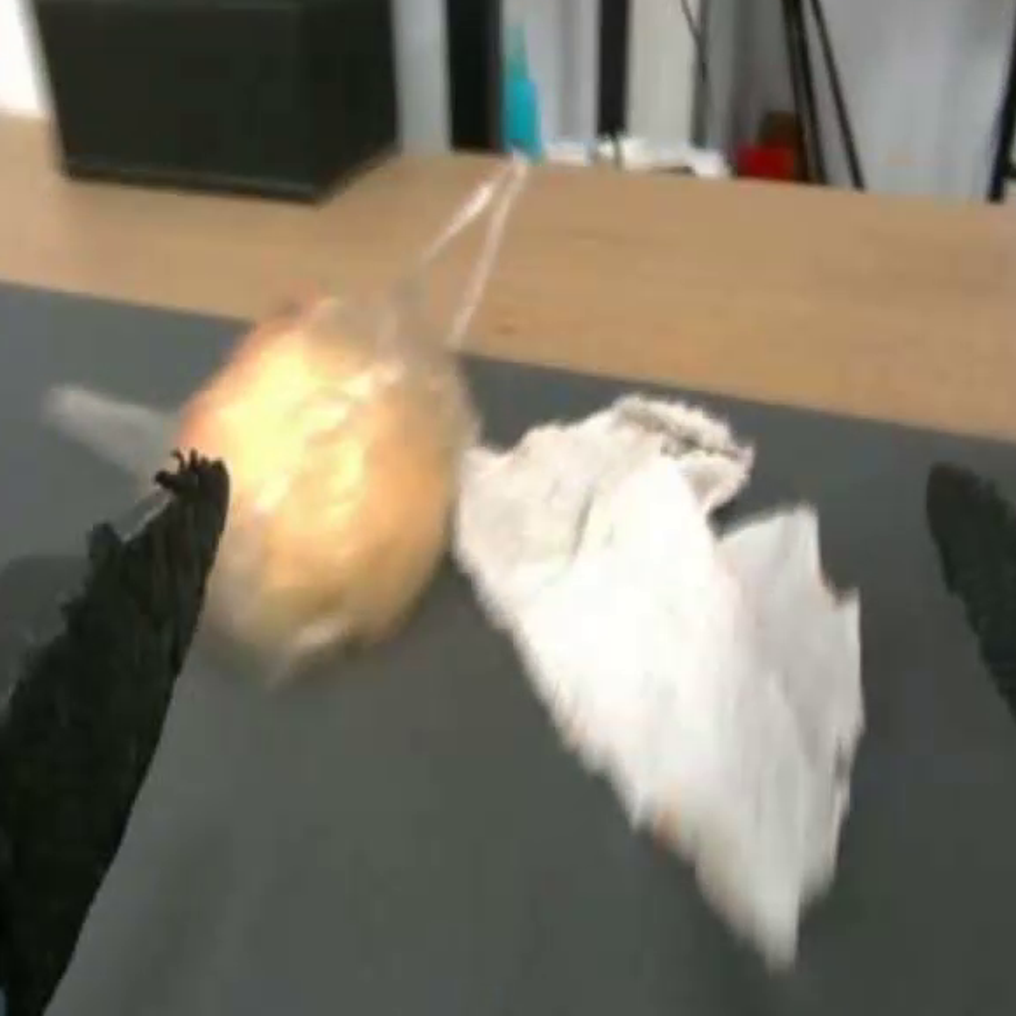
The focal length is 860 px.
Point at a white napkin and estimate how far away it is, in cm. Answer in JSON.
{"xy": [691, 657], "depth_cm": 21.6}
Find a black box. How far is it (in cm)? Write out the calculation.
Position in the image: (235, 83)
Edges: (49, 83), (394, 79)
Span in the image = √((394 - 49)² + (83 - 79)²) = 345 px
Real span ≈ 21.7 cm
Distance = focal length · real span / span in the image = 860 · 21.7 / 345 = 54.1 cm
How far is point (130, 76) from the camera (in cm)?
51.9
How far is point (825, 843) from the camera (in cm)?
18.7
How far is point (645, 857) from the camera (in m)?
0.191
